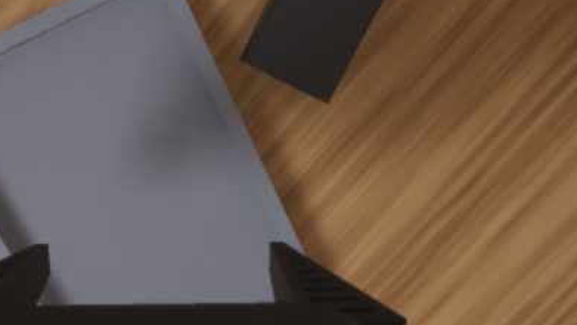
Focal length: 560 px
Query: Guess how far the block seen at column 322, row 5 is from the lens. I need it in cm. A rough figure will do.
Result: 18 centimeters
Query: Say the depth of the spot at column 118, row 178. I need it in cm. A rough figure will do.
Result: 20 centimeters
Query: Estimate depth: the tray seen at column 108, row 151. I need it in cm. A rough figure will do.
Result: 20 centimeters
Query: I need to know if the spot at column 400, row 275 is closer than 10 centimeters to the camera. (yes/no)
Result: no
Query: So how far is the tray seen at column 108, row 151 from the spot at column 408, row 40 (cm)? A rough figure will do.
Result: 11 centimeters
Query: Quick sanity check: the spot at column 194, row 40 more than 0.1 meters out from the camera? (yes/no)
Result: yes
